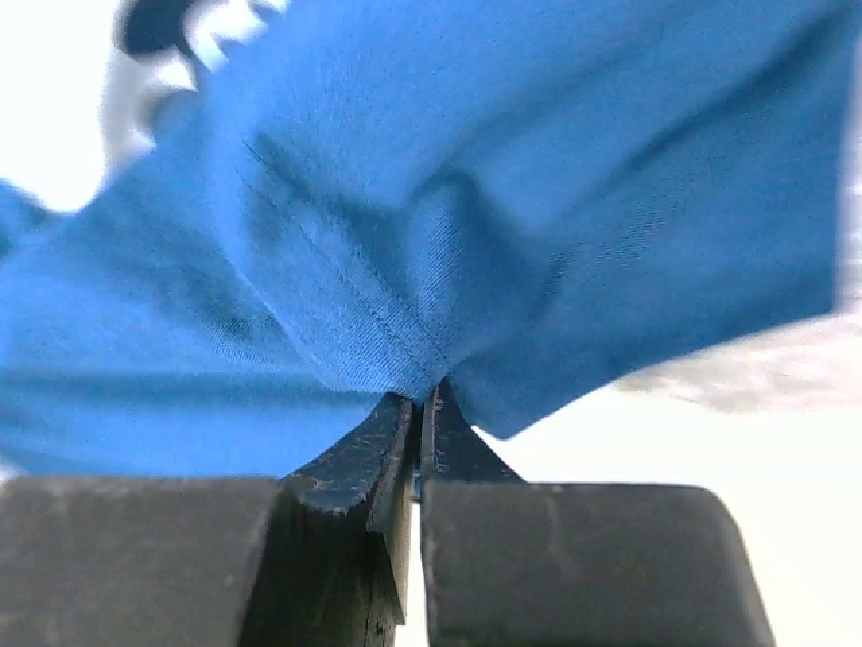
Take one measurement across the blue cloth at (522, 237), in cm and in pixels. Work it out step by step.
Actual size ≈ 25.1 cm
Endpoints: (39, 237), (835, 237)
Apparent size = 835 - 39 = 796 px
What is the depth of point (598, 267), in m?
0.152
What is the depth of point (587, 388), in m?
0.167
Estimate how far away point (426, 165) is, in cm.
14.1
